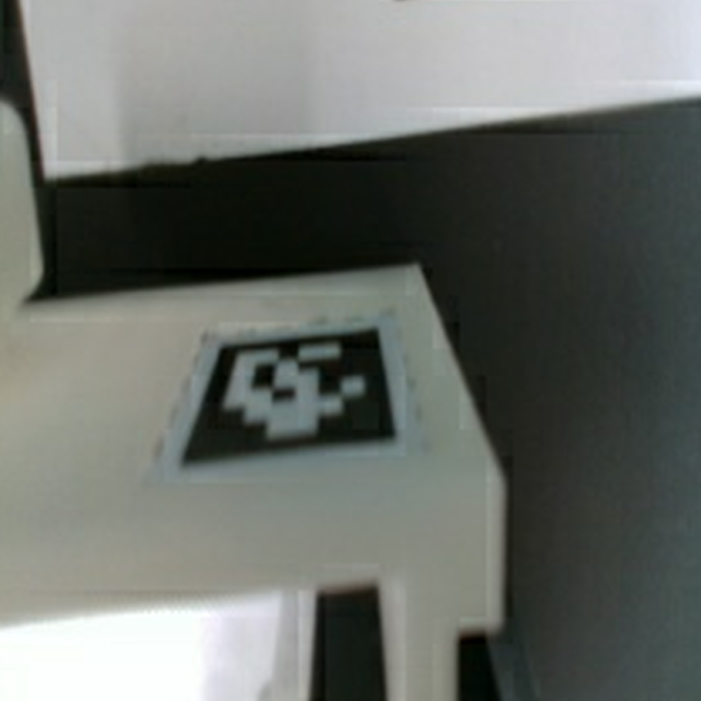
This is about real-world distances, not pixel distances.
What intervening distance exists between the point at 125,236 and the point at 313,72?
0.033 meters

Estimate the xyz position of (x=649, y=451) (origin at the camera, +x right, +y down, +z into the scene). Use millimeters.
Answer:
(52, 10, 93)

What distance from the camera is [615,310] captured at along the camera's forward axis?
0.289 ft

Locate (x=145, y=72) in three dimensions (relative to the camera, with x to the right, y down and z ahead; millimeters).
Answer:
(-30, -23, 79)

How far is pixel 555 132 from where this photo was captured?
8.3cm

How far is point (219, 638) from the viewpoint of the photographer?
0.094 m

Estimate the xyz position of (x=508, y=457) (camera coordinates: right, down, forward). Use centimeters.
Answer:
(2.7, 1.1, 9.2)

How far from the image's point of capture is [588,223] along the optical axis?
0.085 m

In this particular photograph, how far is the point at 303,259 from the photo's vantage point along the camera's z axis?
0.085m

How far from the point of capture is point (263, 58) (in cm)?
7.9

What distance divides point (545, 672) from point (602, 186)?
0.169ft

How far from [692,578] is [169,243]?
99 millimetres

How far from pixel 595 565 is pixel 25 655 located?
0.102 meters

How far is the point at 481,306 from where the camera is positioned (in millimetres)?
87

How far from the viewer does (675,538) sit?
96 millimetres

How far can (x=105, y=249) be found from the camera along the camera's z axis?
8.4cm

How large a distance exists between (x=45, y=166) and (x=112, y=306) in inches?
0.61

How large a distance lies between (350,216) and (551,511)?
0.153 feet
